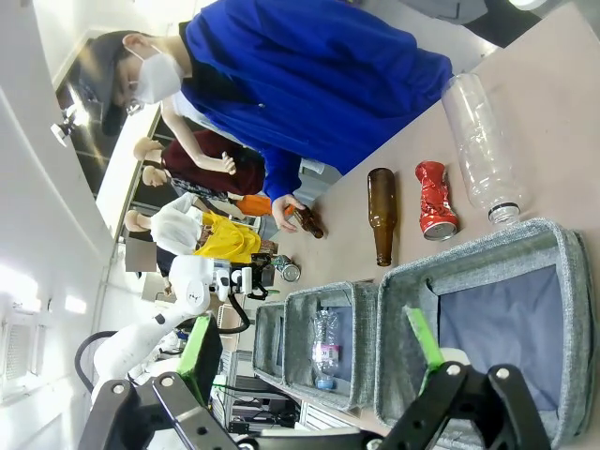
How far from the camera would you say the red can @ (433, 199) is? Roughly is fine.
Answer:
That's 50 cm.
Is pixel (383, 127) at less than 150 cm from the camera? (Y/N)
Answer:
Y.
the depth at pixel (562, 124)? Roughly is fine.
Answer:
Maybe 32 cm.
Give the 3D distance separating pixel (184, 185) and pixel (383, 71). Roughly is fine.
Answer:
Just about 190 cm.
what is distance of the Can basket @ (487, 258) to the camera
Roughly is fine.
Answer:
That's 38 cm.
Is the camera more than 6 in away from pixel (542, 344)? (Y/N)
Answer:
Y.
